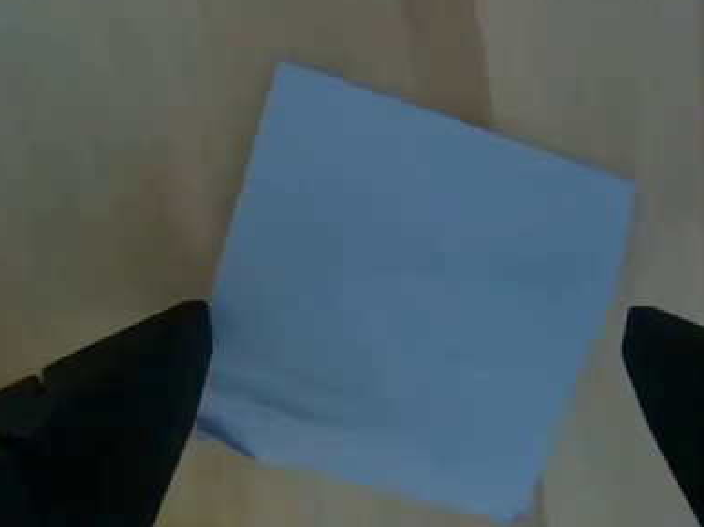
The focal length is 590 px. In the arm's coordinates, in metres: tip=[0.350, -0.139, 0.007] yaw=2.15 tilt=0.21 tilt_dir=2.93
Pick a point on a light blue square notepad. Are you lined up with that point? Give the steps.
Light blue square notepad: at (413, 349)
Where the gripper would land: (415, 316)
Error right in the image ≈ 0.000 m
Error up in the image ≈ -0.007 m
Image right, in the arm's axes = (cos(yaw), sin(yaw)) = (cos(2.15), sin(2.15)) = (-0.547, 0.837)
Image up, in the arm's axes = (-sin(yaw), cos(yaw)) = (-0.837, -0.547)
Move = error right × image right + error up × image up = 0.000 × (-0.547, 0.837) + (-0.007) × (-0.837, -0.547) = (0.006, 0.004) m
Goal = tip + move = (0.350, -0.139) + (0.006, 0.004) = (0.356, -0.135) m
Distance to move = √(0.006² + 0.004²) = 0.007 m
Lined up (within 0.02 m)? 0.007 < 0.02, so yes
